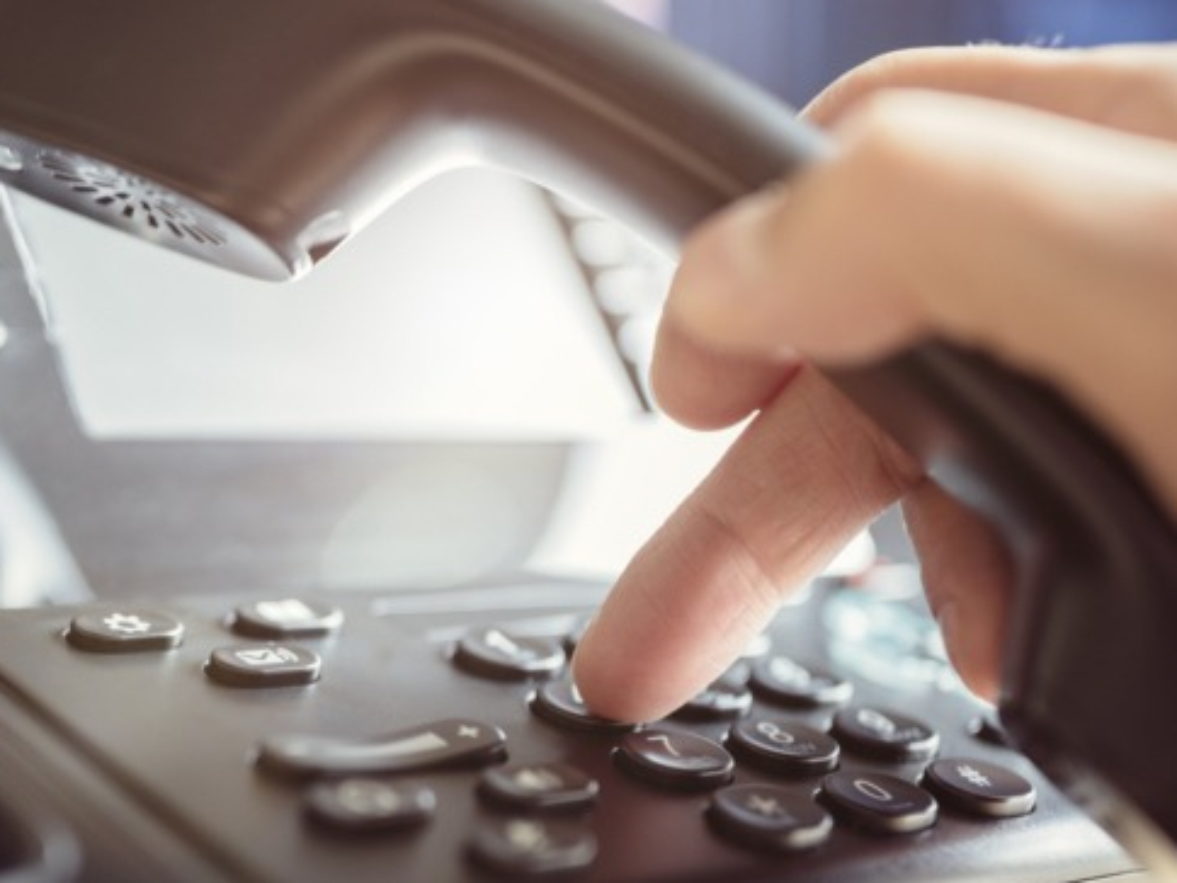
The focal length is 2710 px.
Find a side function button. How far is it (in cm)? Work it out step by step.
Position in the image: (382, 750)
Opposite edges: (256, 760), (501, 741)
Apparent size = sqrt((501 - 256)**2 + (760 - 741)**2) = 246 px
Physical size ~ 2.8 cm
Distance = focal length * physical size / apparent size = 2710 * 2.8 / 246 = 30.8 cm
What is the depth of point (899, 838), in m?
0.317
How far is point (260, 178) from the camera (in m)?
0.328
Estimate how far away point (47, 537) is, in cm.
37.6
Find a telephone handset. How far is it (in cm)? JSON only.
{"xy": [581, 98], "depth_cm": 32.0}
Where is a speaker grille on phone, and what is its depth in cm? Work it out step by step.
Position in the image: (127, 200)
Opposite edges: (40, 158), (224, 241)
Apparent size = sqrt((224 - 40)**2 + (241 - 158)**2) = 202 px
Physical size ~ 2.6 cm
Distance = focal length * physical size / apparent size = 2710 * 2.6 / 202 = 34.9 cm
